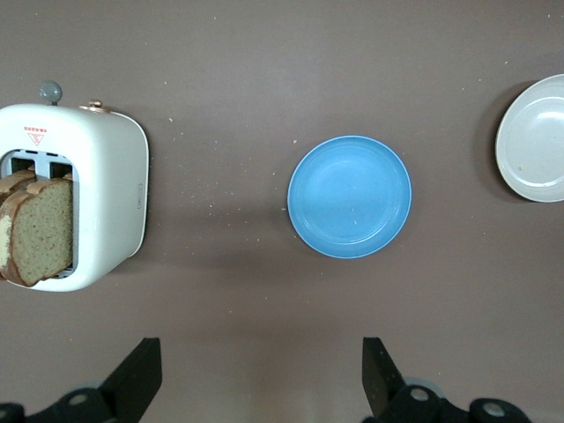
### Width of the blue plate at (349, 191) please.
approximately 19.7 cm

